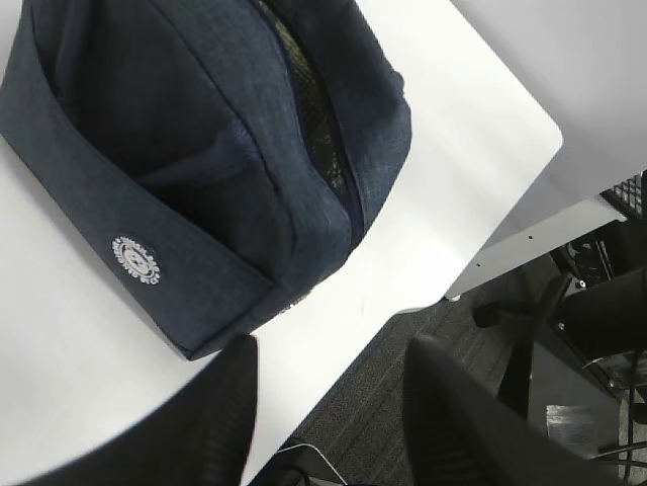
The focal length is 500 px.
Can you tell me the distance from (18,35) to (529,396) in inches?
18.71

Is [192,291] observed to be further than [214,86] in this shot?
Yes

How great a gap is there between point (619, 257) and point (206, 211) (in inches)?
48.99

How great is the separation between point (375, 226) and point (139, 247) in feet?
0.825

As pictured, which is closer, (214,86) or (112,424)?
(214,86)

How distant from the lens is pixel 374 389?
125.6 centimetres

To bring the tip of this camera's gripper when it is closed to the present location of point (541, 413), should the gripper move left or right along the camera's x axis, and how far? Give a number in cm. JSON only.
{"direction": "right", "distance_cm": 19.6}

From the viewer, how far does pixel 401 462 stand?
1212 millimetres

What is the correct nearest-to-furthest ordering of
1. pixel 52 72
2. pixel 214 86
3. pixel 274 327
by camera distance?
pixel 214 86 < pixel 52 72 < pixel 274 327

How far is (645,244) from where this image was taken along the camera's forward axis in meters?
1.212

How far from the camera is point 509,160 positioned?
0.628 meters

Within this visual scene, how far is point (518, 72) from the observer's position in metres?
0.741

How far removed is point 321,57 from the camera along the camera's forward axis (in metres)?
0.301

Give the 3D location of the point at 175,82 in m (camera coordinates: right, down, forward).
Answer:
(-0.064, -0.062, 0.216)

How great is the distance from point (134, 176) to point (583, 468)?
0.237m

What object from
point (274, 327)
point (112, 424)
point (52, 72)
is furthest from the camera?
point (274, 327)

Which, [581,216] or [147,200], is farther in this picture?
[581,216]

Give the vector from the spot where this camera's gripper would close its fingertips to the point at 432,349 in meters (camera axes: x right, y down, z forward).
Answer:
(0.021, -0.008, -0.011)

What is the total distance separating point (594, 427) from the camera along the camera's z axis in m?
0.485

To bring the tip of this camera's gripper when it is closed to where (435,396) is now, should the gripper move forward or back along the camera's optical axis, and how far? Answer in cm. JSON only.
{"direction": "back", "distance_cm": 2.6}

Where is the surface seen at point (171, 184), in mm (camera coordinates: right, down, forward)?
(-75, -21, 245)

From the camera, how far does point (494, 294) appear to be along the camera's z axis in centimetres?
156.9

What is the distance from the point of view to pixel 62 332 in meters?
0.311

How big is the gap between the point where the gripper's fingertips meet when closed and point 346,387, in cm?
115.8

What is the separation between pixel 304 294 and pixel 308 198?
6.2 cm

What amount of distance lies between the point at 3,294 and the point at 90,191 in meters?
0.099

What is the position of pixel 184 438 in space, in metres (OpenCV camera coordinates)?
(-0.020, 0.031, 0.072)
